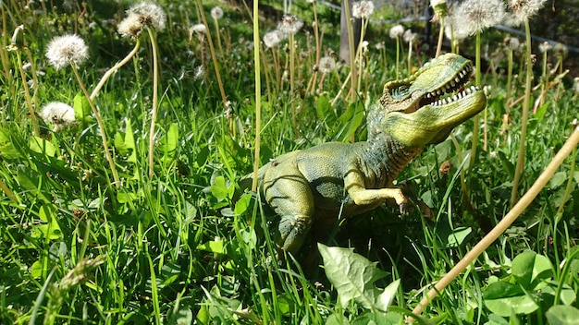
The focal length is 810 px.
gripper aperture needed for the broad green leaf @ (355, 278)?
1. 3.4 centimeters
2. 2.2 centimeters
1
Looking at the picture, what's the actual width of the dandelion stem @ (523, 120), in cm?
0.5 centimeters
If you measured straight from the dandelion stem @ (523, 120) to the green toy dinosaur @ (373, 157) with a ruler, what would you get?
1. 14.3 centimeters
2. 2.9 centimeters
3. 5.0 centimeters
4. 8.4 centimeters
1
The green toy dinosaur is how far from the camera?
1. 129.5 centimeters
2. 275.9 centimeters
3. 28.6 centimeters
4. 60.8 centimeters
4
